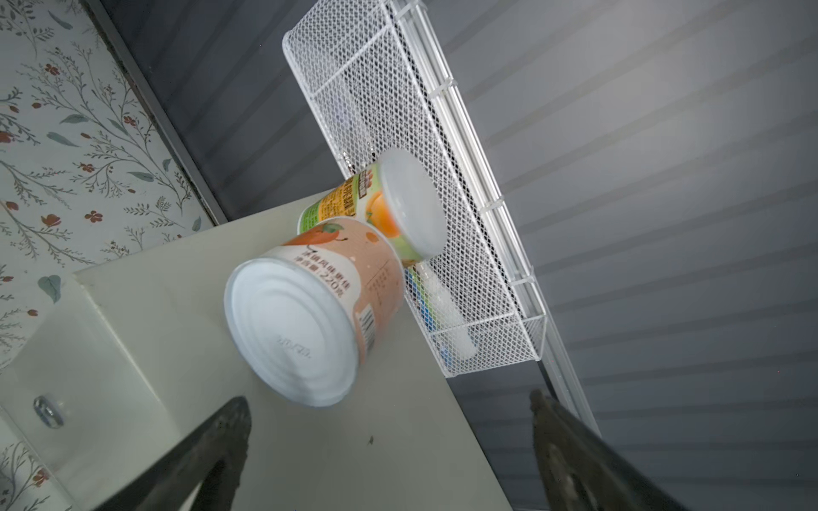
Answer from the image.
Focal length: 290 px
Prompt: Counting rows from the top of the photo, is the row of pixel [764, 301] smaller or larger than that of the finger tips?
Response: The row number is smaller for pixel [764, 301].

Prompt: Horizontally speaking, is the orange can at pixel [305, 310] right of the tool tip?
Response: No

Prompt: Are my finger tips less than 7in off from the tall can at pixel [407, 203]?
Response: Yes

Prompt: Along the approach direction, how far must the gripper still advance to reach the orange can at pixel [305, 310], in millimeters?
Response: 41mm or so.

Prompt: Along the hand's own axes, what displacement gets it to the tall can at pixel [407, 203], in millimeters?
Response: Move the gripper 10mm right, 32mm up and 108mm forward.

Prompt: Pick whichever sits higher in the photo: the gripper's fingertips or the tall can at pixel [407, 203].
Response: In the photo, the tall can at pixel [407, 203] appears higher than the gripper's fingertips.

